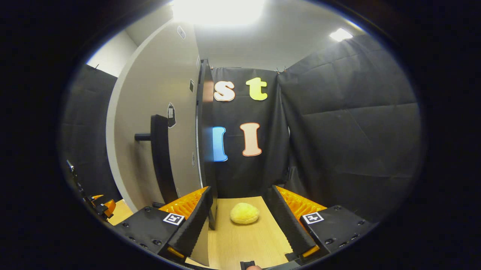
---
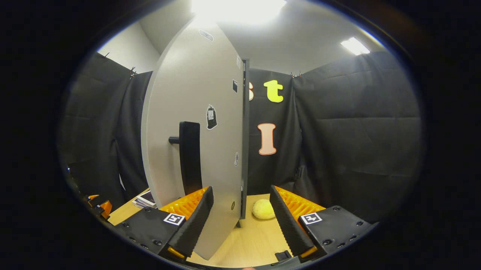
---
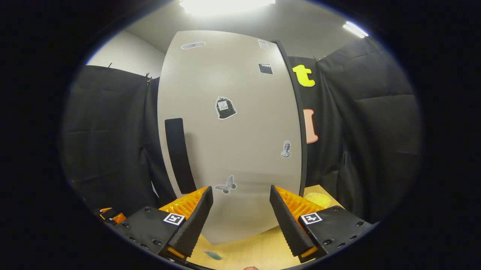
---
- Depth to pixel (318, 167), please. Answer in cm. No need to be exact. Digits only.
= 83
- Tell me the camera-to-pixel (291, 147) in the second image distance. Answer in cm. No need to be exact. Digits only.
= 102
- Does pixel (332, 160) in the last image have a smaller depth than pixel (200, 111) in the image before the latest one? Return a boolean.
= false
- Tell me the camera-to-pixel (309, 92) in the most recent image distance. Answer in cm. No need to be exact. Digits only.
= 85
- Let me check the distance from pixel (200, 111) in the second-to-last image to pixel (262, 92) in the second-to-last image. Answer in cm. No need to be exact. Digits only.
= 102
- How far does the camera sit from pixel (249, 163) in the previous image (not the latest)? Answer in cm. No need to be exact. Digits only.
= 98
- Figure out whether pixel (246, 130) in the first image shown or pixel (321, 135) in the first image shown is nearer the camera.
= pixel (321, 135) in the first image shown
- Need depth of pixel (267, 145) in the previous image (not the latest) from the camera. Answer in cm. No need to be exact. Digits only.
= 102
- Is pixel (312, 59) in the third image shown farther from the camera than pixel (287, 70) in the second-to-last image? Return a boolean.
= false
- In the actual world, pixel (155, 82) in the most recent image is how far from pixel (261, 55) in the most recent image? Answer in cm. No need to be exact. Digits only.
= 103
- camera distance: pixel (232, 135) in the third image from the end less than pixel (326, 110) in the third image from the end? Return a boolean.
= false
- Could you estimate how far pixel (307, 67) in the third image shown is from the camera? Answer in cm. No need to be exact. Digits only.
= 85
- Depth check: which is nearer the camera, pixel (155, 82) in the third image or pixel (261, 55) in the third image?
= pixel (261, 55) in the third image
